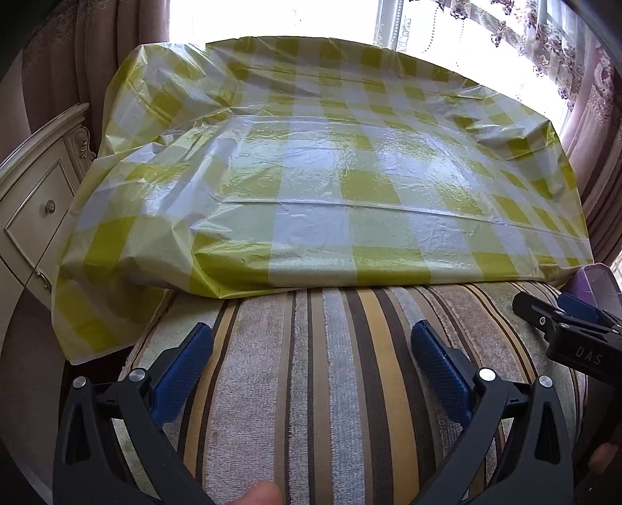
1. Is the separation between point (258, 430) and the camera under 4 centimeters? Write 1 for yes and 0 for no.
0
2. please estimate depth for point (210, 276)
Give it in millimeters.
Around 151 millimeters.
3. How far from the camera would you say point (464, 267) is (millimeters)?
Its depth is about 169 millimeters.
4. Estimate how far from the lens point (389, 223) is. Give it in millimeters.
About 194 millimeters from the camera.
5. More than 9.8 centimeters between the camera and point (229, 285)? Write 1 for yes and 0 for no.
1
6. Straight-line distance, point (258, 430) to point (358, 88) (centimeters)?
Looks like 64.5 centimeters.
